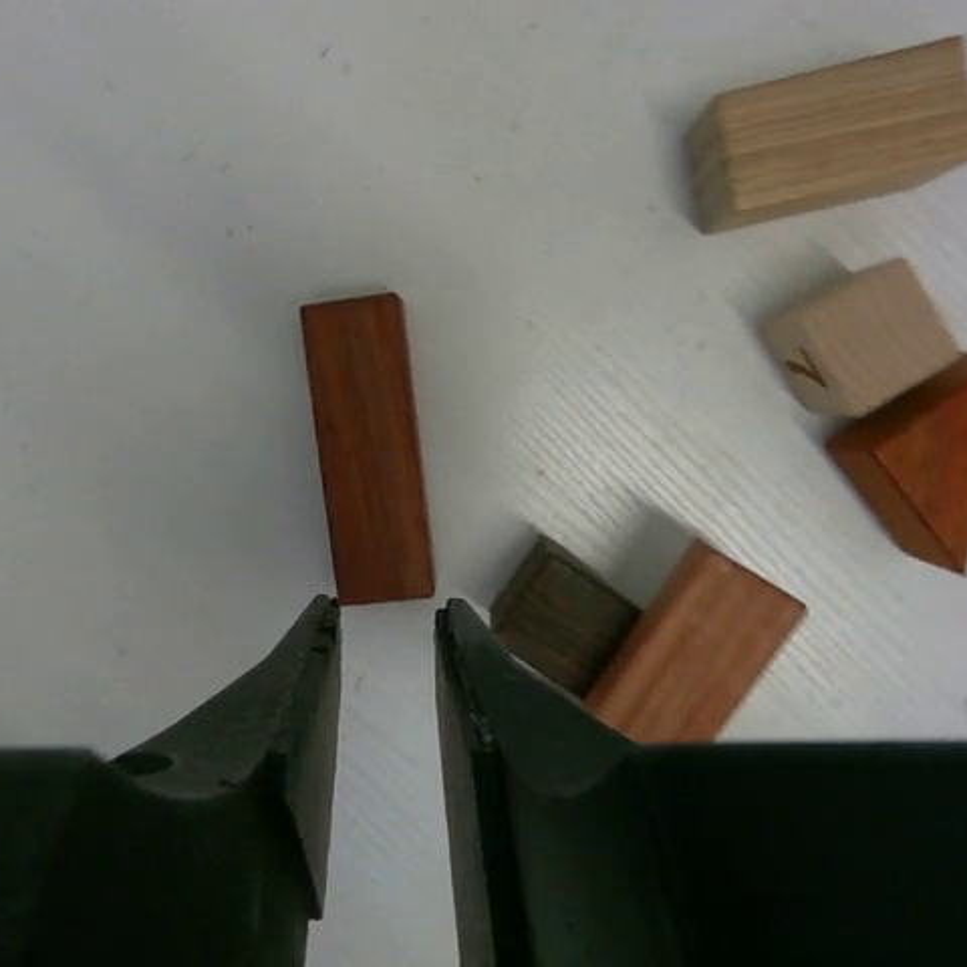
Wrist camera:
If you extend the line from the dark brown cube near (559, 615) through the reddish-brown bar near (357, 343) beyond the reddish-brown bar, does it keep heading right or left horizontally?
left

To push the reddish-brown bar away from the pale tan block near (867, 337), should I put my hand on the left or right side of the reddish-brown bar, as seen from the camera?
right

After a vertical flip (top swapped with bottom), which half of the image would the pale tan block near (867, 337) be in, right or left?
right

